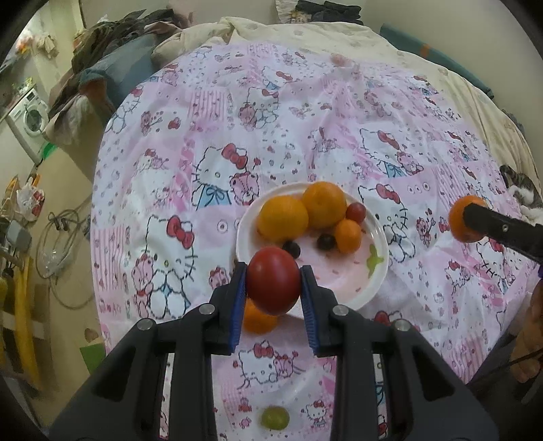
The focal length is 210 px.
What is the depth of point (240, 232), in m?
0.254
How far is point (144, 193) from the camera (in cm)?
27.3
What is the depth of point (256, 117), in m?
0.401
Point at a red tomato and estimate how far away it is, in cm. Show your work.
Location: (274, 279)
Endpoints: (246, 281), (301, 281)
Size in the image = 301 - 246 = 55 px
Physical size ≈ 2.9 cm
Distance from the camera = focal length * physical size / size in the image = 210 * 2.9 / 55 = 11.1 cm
